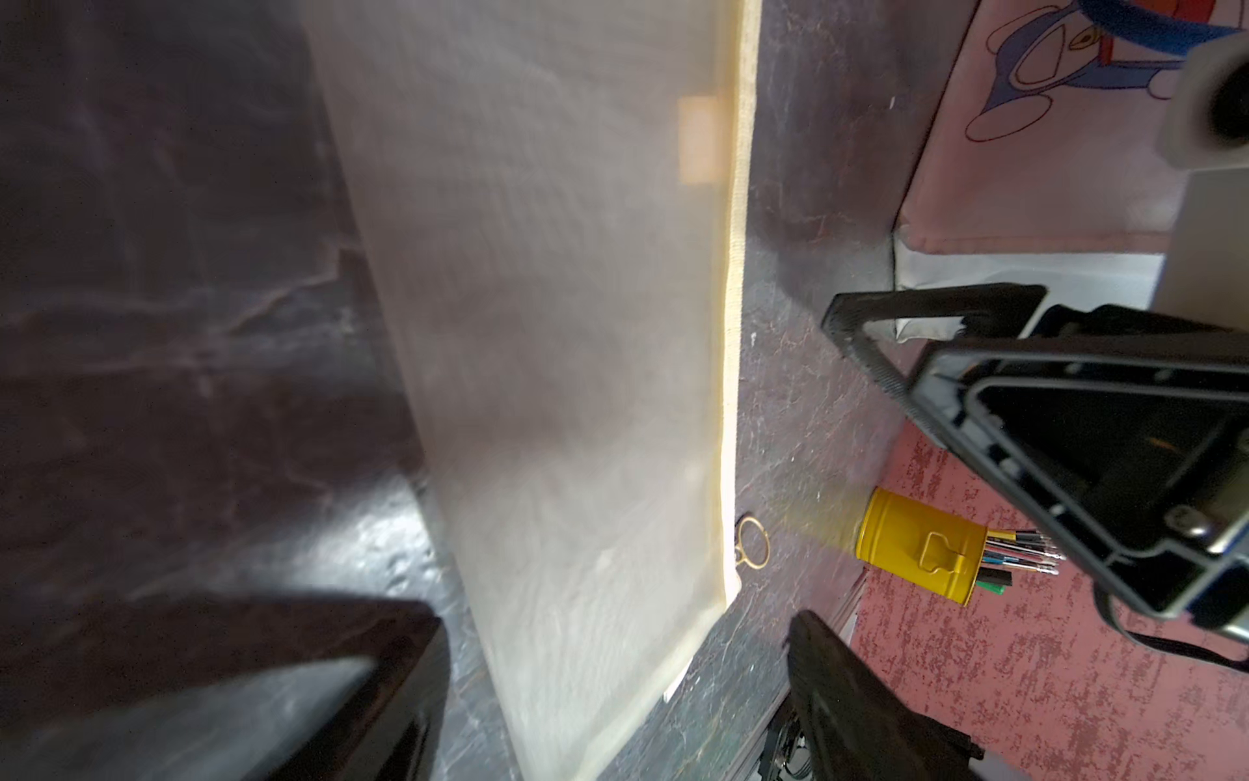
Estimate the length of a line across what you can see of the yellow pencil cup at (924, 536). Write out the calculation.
Physical size ~ 8.4 cm
Edges: (908, 580), (935, 509)
Size in the image = sqrt((935 - 908)**2 + (580 - 509)**2) = 76 px
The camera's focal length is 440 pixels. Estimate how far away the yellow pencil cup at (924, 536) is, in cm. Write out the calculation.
Depth = focal length * physical size / size in the image = 440 * 8.4 / 76 = 48.6 cm
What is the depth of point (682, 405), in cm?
15.0
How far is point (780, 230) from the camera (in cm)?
18.0
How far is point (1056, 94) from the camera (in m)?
0.30
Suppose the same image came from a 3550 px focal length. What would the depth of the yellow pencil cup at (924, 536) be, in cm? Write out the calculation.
Depth = focal length * physical size / size in the image = 3550 * 8.4 / 76 = 392.4 cm
